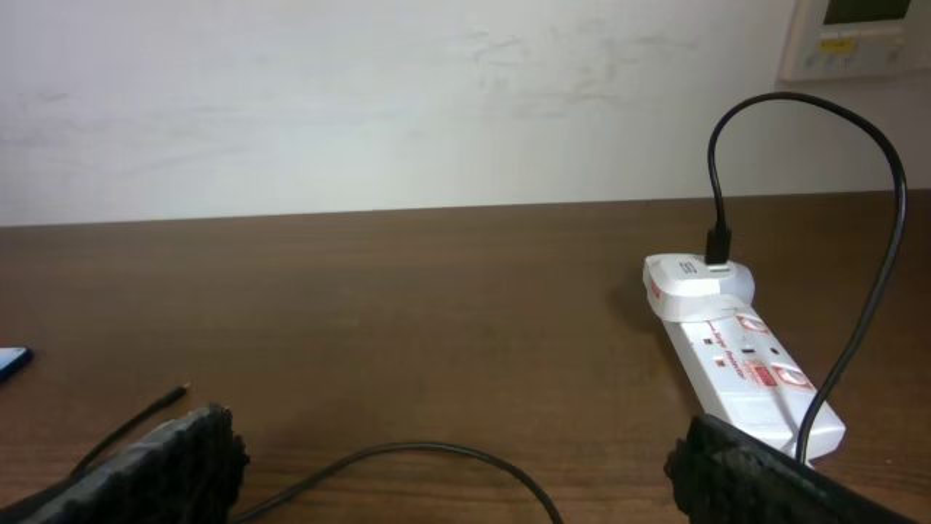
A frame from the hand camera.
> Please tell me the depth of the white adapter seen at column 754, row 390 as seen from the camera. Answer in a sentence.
That's 28.9 cm.
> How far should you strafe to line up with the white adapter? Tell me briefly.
About 18.0 cm right.
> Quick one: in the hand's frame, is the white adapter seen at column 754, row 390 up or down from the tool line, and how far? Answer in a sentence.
It's 12.2 cm down.
